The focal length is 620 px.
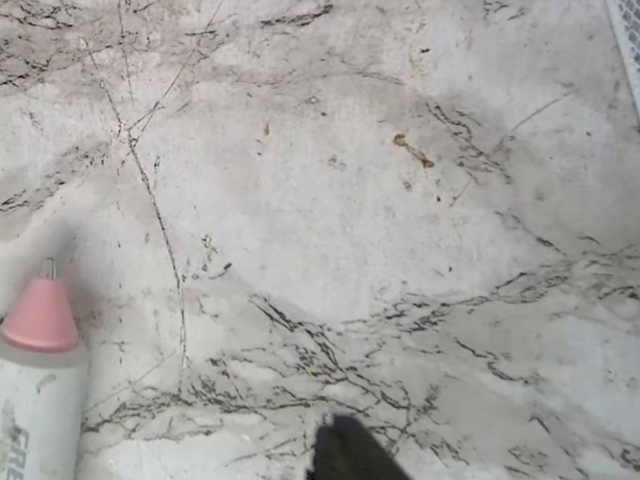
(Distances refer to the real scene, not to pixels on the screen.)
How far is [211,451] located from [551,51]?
8.08 inches

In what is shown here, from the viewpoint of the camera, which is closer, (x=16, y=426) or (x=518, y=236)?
(x=16, y=426)

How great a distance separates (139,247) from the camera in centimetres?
26.0

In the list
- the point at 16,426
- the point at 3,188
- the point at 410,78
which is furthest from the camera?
the point at 410,78

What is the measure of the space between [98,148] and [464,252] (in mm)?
154

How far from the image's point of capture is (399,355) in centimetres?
28.4

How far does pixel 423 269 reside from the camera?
283 millimetres

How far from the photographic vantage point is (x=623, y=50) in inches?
11.37

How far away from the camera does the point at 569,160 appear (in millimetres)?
290

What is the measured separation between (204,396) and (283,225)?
0.07m

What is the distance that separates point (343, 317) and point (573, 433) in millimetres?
92

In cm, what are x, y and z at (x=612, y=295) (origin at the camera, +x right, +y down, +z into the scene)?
(10.5, 1.6, 29.7)

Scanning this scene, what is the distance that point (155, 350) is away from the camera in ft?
0.87

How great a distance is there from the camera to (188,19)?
0.26m

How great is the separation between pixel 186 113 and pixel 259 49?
4.0 cm

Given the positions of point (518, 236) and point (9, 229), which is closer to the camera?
point (9, 229)

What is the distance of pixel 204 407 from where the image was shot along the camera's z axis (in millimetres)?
271

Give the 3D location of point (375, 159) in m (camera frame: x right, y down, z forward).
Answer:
(0.020, -0.032, 0.275)

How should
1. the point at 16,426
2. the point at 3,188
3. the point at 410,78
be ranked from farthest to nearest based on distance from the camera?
the point at 410,78 > the point at 3,188 > the point at 16,426

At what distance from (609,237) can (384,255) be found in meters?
0.09

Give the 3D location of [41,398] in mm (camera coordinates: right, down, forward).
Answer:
(-99, 54, 218)

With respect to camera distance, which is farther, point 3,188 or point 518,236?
point 518,236

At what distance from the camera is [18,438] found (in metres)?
0.21
